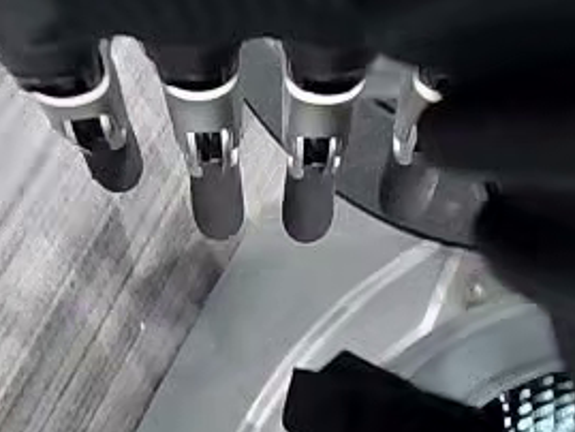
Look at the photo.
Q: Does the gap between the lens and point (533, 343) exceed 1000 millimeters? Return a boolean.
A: false
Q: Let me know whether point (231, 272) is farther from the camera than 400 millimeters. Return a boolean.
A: true
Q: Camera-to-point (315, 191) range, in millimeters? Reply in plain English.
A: It's 165 millimeters away.
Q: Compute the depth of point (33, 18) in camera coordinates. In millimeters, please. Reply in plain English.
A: About 97 millimeters.
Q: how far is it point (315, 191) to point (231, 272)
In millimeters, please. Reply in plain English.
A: Roughly 499 millimeters.
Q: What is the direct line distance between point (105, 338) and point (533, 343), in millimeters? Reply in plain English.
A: Roughly 414 millimeters in a straight line.
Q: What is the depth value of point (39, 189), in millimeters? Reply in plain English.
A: 625 millimeters.
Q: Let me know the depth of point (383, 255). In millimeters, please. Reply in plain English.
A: Maybe 506 millimeters.
